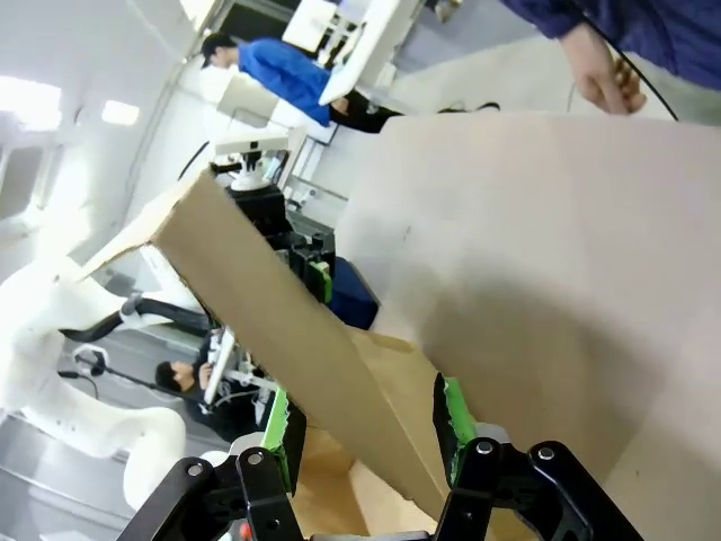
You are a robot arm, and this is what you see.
Operator: Pick the nearer of point (x=537, y=476) and point (x=96, y=158).
Robot: Point (x=537, y=476) sits closer.
Operator: Pick the nearer of point (x=92, y=152) and point (x=651, y=239).
Robot: Point (x=651, y=239) sits closer.
Operator: Pick the nearer of point (x=140, y=61) and point (x=524, y=241).
Robot: Point (x=524, y=241) sits closer.
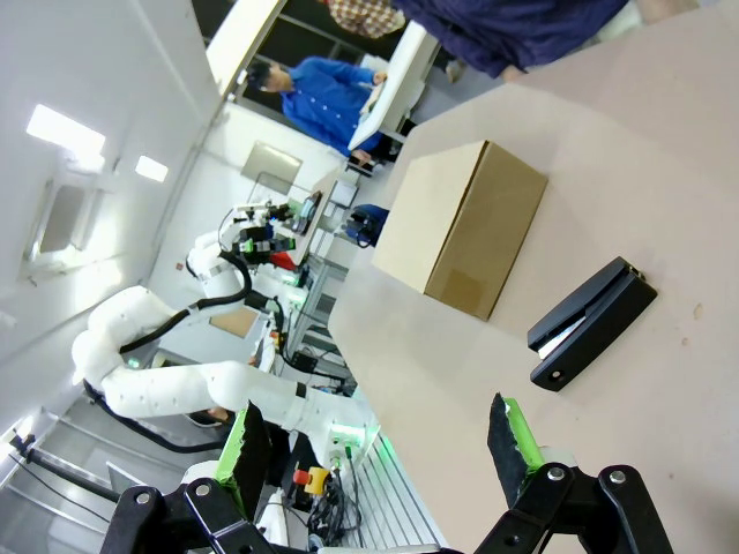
Operator: Pick the nearer of the black stapler at (x=591, y=324) and the box at (x=462, y=225).
Robot: The black stapler sits closer.
Operator: Pick the nearer of point (x=45, y=516) and point (x=255, y=193).
Robot: Point (x=45, y=516) sits closer.
Operator: Pick the nearer of point (x=263, y=367) and point (x=82, y=307).
Robot: Point (x=263, y=367) sits closer.
